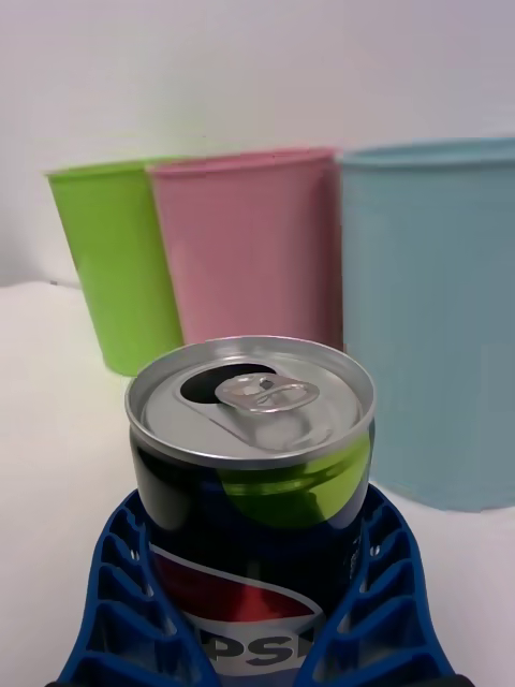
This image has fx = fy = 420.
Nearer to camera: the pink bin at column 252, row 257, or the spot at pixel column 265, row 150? The pink bin at column 252, row 257
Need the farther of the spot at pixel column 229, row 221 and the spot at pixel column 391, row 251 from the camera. The spot at pixel column 229, row 221
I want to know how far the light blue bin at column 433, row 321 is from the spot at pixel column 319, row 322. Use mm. 131 millimetres
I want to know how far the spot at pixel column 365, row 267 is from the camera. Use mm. 252 millimetres
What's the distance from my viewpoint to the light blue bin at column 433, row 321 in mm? 233 millimetres
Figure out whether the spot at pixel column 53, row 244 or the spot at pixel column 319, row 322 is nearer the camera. The spot at pixel column 319, row 322
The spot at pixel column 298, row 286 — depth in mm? 330 millimetres
